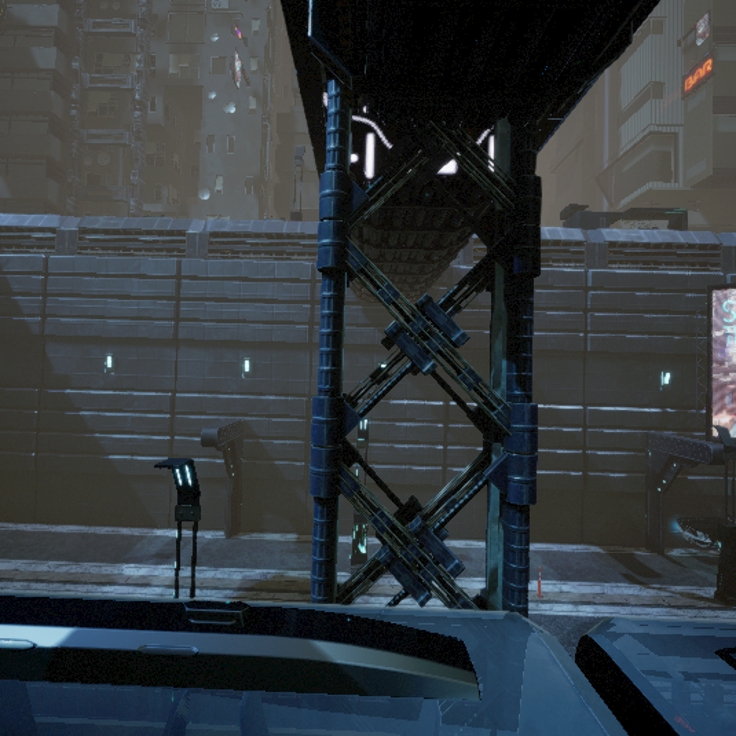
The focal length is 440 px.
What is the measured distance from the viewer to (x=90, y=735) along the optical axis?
4155 millimetres

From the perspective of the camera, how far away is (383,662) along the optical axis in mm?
2920

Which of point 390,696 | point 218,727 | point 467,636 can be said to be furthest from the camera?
point 467,636

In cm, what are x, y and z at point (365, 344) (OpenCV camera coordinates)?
(-15, -105, 1930)

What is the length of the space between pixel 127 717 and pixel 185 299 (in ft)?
49.4

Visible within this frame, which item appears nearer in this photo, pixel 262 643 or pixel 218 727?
pixel 262 643

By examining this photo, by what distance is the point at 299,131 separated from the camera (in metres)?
33.6

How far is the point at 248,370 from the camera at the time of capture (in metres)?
19.3

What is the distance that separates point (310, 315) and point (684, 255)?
671 inches

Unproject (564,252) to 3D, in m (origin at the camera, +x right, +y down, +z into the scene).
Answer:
(8.90, -5.27, 20.19)

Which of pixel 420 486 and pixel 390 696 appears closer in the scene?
pixel 390 696

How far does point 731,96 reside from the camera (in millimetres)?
36892

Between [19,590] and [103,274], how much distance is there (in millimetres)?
12540

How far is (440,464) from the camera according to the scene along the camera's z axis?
63.3 ft

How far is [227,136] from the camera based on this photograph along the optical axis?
32.0 meters

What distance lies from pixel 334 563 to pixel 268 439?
13835 mm

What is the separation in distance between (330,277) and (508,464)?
3405 millimetres

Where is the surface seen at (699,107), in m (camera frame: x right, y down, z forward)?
(28.06, -22.10, 37.87)

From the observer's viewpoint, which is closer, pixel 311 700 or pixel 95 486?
pixel 311 700

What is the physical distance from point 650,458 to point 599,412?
8.90 ft

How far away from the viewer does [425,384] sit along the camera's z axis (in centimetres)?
1952

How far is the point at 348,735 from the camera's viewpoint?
13.8ft

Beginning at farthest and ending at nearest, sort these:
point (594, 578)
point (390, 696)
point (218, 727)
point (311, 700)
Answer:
1. point (594, 578)
2. point (311, 700)
3. point (218, 727)
4. point (390, 696)
